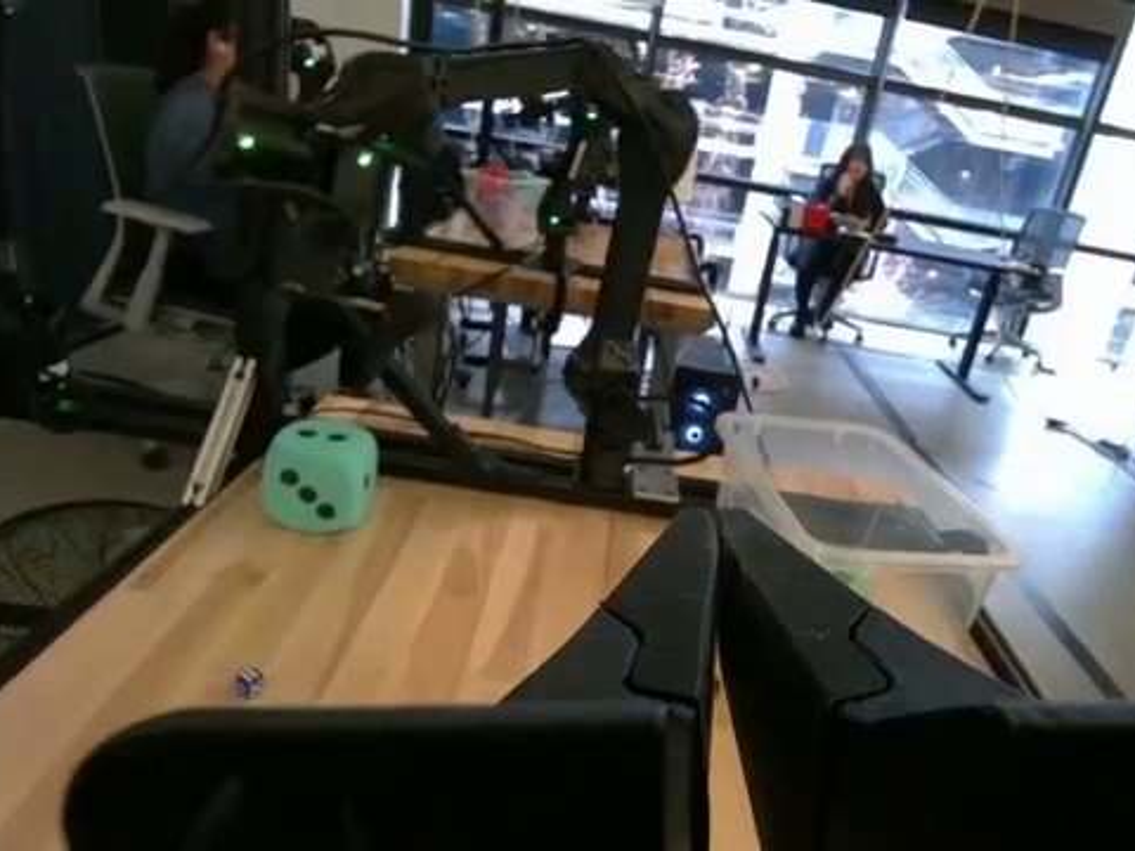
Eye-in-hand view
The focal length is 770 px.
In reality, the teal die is 9.4 cm wide.
